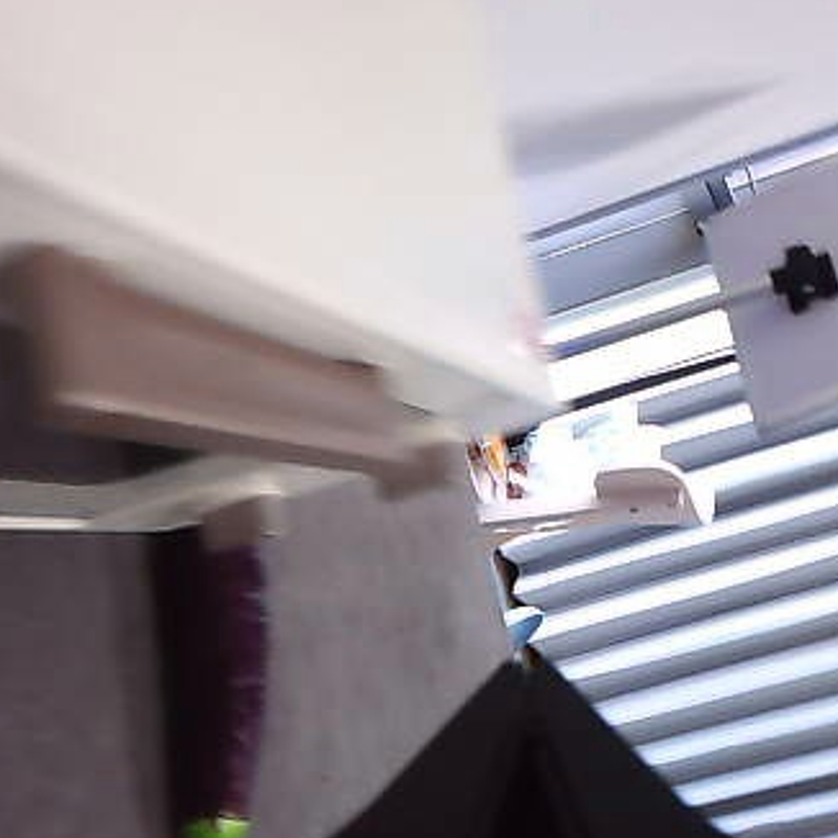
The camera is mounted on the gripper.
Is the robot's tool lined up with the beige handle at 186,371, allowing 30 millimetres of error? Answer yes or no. no
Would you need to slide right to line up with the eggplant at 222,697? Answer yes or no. no
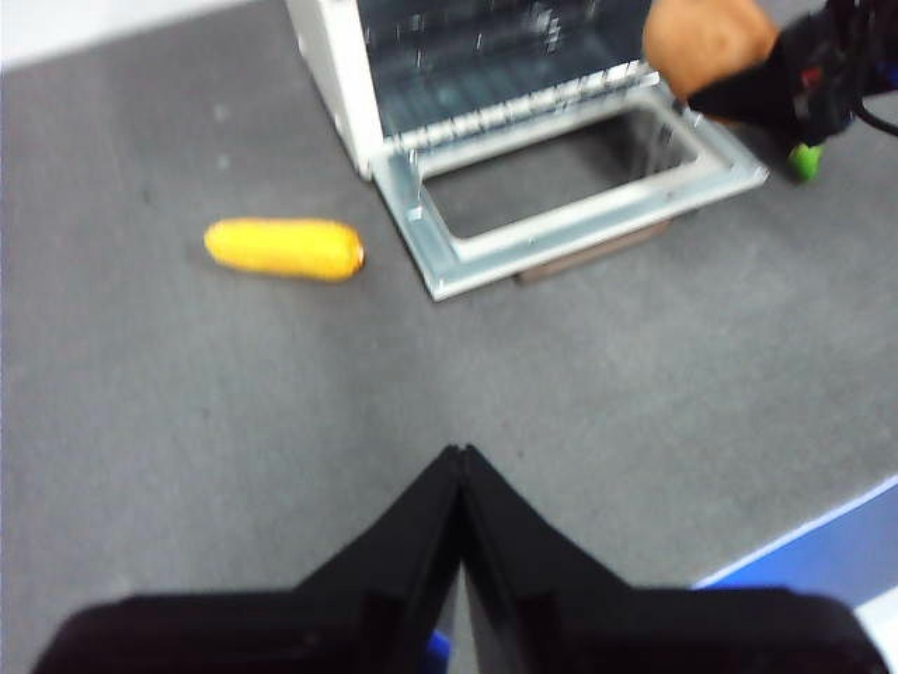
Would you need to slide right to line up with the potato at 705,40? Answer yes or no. yes
